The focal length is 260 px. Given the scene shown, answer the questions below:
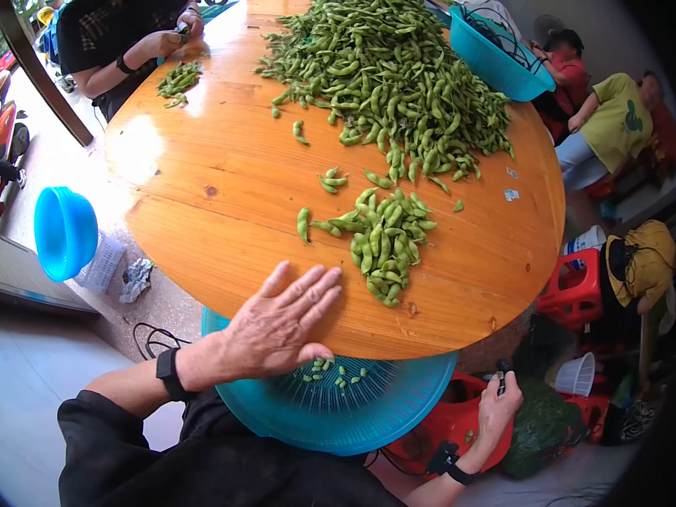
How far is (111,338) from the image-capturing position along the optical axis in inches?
32.32

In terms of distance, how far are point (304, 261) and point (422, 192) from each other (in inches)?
8.71

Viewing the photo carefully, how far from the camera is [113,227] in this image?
957 mm

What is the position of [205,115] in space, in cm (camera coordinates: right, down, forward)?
(-23.0, -24.7, 37.1)

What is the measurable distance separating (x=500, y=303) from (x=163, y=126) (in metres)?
0.674

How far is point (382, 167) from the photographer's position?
395 millimetres

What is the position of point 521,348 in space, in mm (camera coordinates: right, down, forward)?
(1178, 603, 1251)

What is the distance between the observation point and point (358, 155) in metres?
0.395

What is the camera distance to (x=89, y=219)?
65.6cm

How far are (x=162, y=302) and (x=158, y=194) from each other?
82.9cm

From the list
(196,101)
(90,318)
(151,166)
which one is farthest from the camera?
(90,318)

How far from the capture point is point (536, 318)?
1328 millimetres

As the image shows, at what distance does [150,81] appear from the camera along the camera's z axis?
38.2 cm

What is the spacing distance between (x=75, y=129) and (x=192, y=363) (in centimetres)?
219.9

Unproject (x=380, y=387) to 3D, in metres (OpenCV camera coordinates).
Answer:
(0.092, 0.271, 0.471)

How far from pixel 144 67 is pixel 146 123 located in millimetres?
404

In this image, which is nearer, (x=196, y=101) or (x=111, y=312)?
(x=196, y=101)

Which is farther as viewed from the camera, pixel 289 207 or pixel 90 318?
pixel 90 318

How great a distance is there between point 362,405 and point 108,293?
3.920 ft

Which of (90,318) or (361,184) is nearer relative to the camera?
(361,184)

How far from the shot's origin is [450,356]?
38.8cm

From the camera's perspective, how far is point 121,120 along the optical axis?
344 mm

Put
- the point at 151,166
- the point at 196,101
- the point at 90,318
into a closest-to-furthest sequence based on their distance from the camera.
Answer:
the point at 151,166 → the point at 196,101 → the point at 90,318
